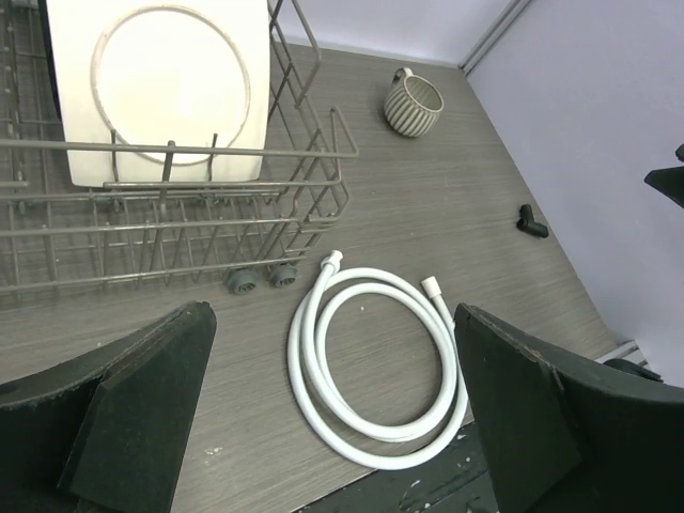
(1) What's the distance from my viewpoint to the black T-fitting at (531,221)? In centimeters, please. Roughly is fine. Use a full sentence.
Solution: Along the camera's viewing axis, the black T-fitting at (531,221) is 81 cm out.
(2) How far is the spot at (383,104) from me, looking through this camera? In centimeters, please. Roughly is fine. Use a full sentence.
Solution: Seen from the camera, the spot at (383,104) lies at a depth of 80 cm.
(3) depth of the spot at (565,35)
In centimeters, please. Roughly is fine. Use a full sentence.
Solution: The spot at (565,35) appears at a camera distance of 83 cm.
(4) Calculate the distance from the spot at (186,133) to the black T-fitting at (531,221). In centimeters, please. Roughly is fine. Use a full sentence.
Solution: The 3D distance between the spot at (186,133) and the black T-fitting at (531,221) comes to 65 cm.
(5) At what distance from the camera does the spot at (186,133) appear? In centimeters, please. Roughly is fine. Use a full sentence.
Solution: The depth at the spot at (186,133) is 45 cm.
